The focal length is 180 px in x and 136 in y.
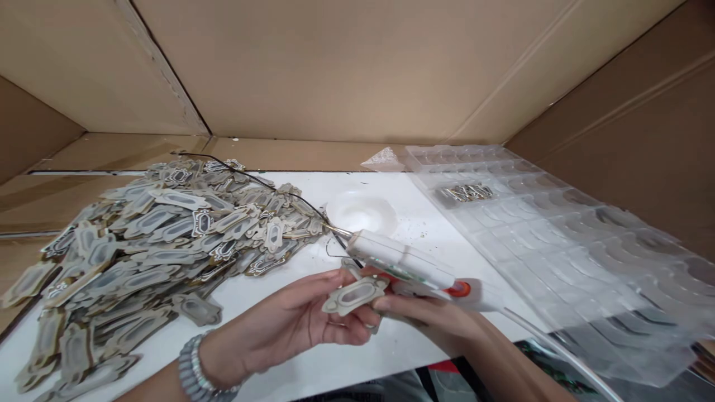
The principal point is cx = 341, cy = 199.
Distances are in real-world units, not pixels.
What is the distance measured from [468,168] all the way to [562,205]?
21.7cm

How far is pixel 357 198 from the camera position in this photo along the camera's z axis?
35.4 cm

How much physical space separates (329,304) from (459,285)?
100 millimetres

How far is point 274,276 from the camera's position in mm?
240

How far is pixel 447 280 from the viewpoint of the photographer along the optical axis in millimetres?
116

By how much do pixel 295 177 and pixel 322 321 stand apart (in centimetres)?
32.1

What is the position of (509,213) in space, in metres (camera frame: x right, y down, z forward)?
(0.348, 0.038, 0.363)

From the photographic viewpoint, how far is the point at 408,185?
1.368ft

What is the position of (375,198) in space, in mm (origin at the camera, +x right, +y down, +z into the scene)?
(71, -3, 361)

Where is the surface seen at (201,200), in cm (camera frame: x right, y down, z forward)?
(-18.0, 0.2, 22.5)

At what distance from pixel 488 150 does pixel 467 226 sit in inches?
15.16

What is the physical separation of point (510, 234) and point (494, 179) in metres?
0.245

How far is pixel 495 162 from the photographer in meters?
0.475

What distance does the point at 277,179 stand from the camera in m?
0.374

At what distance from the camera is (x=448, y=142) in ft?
1.881

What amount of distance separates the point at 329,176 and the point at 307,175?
0.051m

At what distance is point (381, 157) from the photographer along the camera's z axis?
1.488 ft

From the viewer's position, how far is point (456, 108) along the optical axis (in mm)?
474
